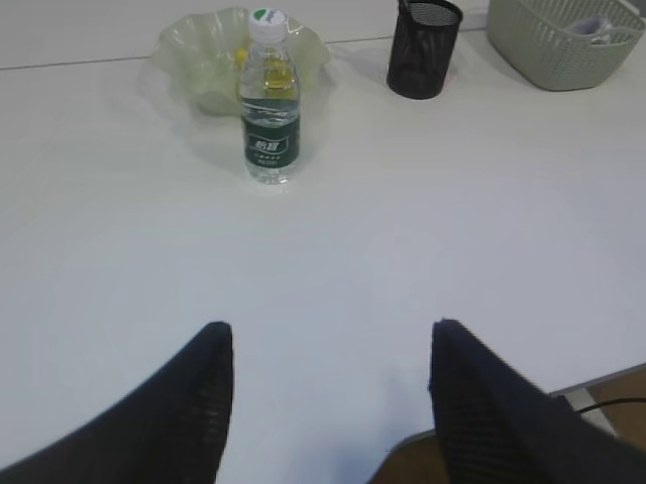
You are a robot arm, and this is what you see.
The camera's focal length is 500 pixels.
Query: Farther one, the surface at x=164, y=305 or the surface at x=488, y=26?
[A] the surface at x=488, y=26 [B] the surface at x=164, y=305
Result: A
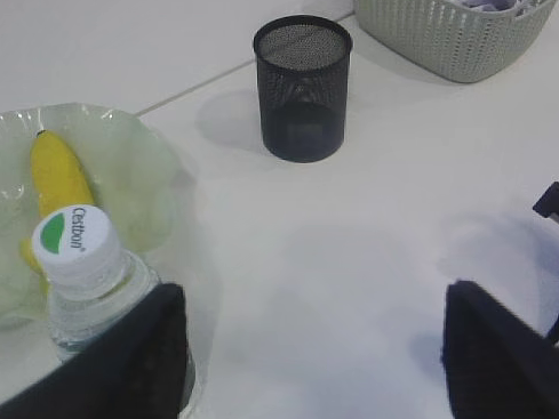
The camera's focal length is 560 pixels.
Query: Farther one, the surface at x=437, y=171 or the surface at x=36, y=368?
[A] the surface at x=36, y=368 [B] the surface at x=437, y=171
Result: B
